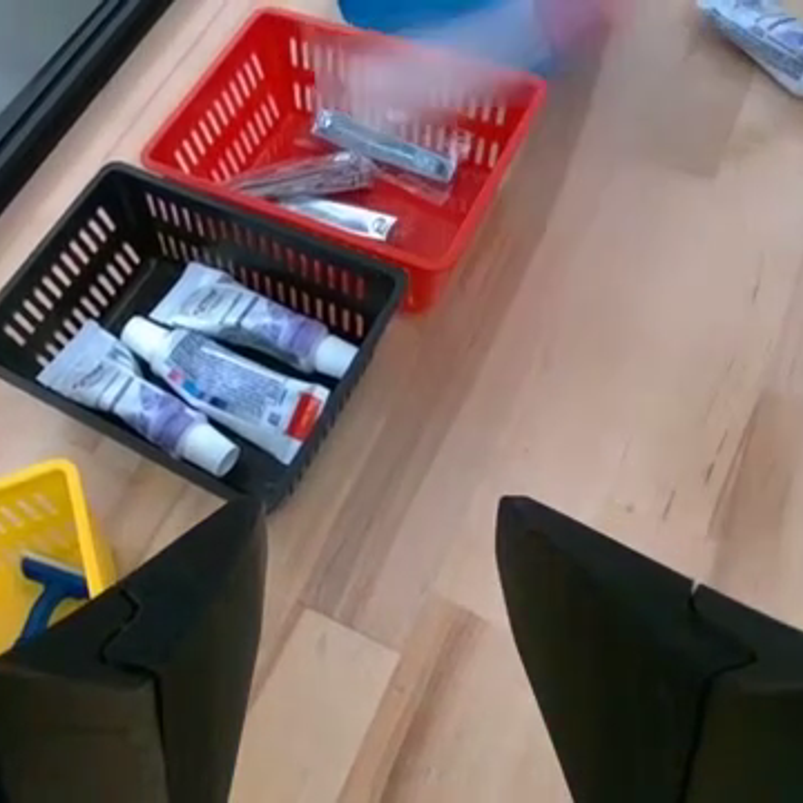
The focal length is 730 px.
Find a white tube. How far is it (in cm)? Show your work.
Pixel: (253, 400)
Endpoints: (137, 353), (313, 429)
Span in pixels = √((313 − 137)² + (429 − 353)²) = 192 px
Real span ≈ 8.8 cm
Distance from the camera = focal length × real span / span in pixels = 730 × 8.8 / 192 = 33.5 cm
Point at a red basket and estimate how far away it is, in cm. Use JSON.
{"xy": [237, 130], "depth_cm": 36.4}
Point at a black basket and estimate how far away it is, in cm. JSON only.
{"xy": [143, 226], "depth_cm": 34.7}
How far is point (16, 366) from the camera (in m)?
0.314
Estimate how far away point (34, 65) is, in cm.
175.0
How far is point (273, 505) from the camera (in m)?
0.251
